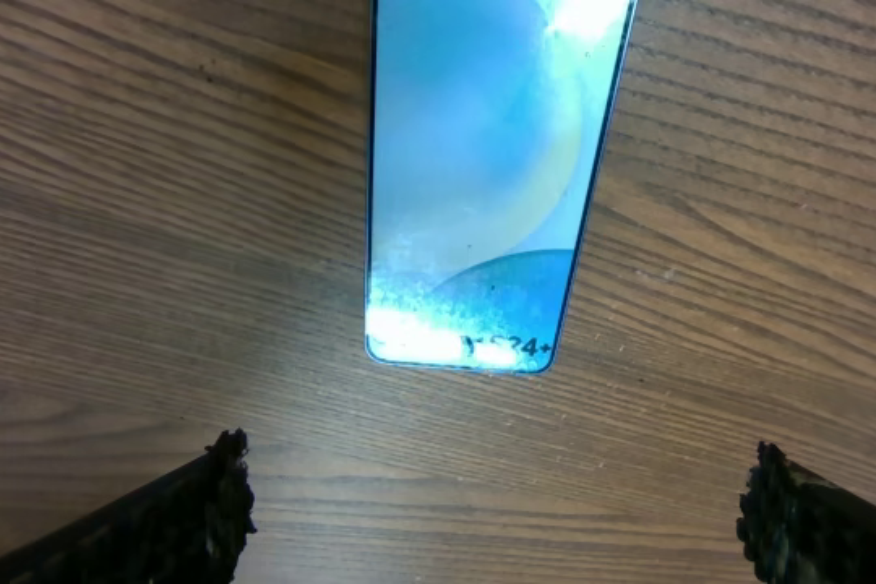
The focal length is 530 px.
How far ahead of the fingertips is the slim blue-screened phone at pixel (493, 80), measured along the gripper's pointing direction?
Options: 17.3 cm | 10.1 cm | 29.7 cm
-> 10.1 cm
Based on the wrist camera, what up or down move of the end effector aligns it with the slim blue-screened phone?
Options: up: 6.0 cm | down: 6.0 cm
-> up: 6.0 cm
